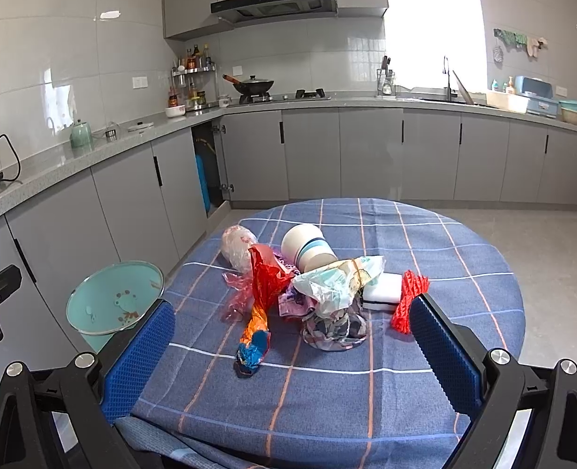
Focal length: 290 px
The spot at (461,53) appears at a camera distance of 6 ft.
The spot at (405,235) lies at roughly 2 ft from the camera.
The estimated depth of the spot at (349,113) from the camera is 6 ft.
